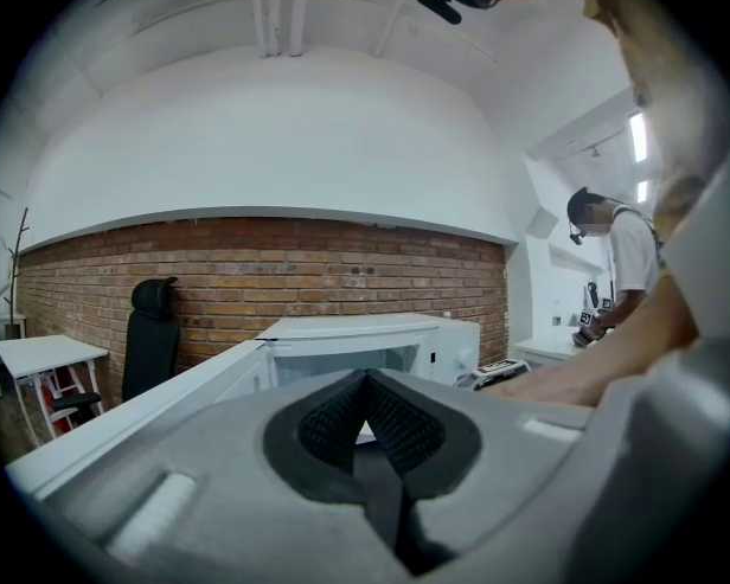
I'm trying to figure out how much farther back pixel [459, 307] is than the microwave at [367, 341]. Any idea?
about 26.0 inches
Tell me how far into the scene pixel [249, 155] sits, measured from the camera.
about 22.9 inches
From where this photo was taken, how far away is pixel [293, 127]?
about 25.0 inches
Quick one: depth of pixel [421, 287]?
about 36.1 inches
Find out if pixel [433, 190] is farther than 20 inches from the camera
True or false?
true
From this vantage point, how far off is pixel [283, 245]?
about 29.4 inches
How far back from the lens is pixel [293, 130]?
about 25.0 inches
